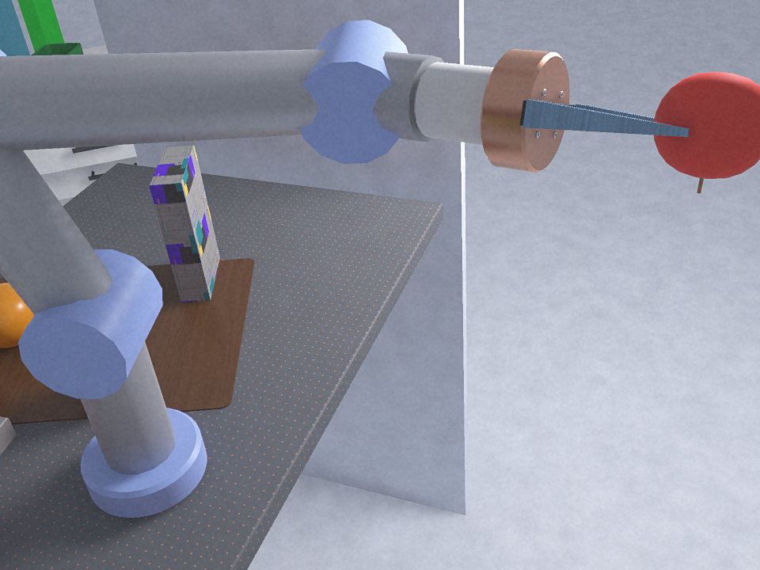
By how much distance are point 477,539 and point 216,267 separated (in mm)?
874

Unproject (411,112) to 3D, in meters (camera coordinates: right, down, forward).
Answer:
(0.023, -0.129, 0.597)

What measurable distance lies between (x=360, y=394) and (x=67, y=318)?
98.0 cm

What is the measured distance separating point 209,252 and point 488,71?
531mm

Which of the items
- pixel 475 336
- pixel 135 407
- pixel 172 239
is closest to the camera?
pixel 135 407

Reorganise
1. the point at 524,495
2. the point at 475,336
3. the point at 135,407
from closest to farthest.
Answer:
the point at 135,407 → the point at 524,495 → the point at 475,336

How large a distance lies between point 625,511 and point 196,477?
114.1 cm

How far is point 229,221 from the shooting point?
114.2cm

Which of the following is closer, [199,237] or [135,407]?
[135,407]

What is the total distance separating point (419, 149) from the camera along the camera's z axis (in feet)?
3.856

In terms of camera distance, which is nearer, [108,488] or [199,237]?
[108,488]

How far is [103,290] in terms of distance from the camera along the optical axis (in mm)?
631

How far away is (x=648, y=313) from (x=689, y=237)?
0.409 metres

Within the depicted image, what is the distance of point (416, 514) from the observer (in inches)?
65.23

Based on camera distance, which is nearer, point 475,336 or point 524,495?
point 524,495

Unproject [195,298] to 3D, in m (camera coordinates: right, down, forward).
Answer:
(-0.228, 0.016, 0.984)

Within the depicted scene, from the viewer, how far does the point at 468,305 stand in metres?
2.204

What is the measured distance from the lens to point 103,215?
1181 mm

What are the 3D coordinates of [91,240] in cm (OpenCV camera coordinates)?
(-40.8, -6.3, 112.7)

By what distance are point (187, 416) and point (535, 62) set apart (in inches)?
18.59

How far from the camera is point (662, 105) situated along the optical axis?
20.05 inches

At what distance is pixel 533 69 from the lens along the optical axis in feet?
1.764

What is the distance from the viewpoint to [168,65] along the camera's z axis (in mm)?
579
